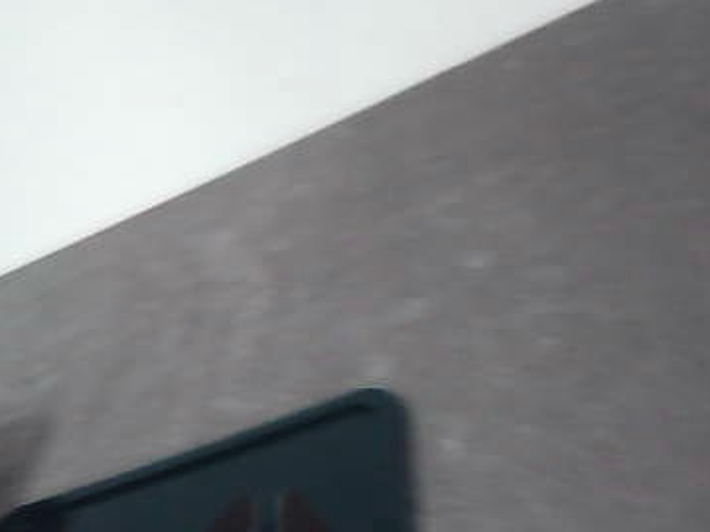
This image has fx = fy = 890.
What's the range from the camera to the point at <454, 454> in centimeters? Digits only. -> 39.8
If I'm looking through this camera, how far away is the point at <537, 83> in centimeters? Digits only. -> 64.6
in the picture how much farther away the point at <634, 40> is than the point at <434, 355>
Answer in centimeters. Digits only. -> 17.5
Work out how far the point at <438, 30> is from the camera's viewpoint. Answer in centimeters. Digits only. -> 72.2
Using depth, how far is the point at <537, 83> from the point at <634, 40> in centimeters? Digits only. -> 6.6
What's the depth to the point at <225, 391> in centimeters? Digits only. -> 51.6
